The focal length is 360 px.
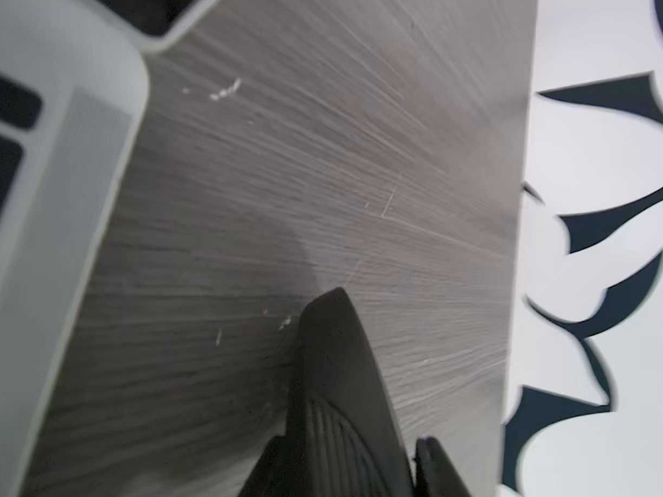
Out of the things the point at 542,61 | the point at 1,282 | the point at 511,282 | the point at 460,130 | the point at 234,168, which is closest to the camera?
the point at 1,282

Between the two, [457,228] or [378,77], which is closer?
[378,77]

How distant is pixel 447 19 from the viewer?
0.699 feet

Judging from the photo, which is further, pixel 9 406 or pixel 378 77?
pixel 378 77

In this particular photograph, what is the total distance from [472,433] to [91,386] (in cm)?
28.4

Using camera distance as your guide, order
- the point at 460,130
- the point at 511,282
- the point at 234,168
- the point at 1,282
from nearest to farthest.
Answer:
the point at 1,282
the point at 234,168
the point at 460,130
the point at 511,282

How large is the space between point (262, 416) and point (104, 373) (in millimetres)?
52

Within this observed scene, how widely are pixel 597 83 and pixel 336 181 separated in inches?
17.19

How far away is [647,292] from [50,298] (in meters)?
0.49

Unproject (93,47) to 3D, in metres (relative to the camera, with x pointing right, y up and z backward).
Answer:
(-0.048, 0.039, -0.079)

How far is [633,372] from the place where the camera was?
364 mm

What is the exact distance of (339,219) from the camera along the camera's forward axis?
0.15m

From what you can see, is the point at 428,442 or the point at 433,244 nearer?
the point at 428,442

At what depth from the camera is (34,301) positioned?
74mm

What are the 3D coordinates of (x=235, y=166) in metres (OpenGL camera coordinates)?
(-0.027, 0.022, -0.108)

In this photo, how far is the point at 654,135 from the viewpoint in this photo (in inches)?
14.51

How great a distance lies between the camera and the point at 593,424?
381 mm

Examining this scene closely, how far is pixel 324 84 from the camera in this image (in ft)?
0.44

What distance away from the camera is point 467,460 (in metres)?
0.28

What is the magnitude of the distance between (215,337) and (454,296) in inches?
7.01

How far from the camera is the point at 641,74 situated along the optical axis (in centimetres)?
37.5

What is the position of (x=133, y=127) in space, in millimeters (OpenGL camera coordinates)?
(-44, 25, -85)

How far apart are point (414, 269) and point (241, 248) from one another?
110mm
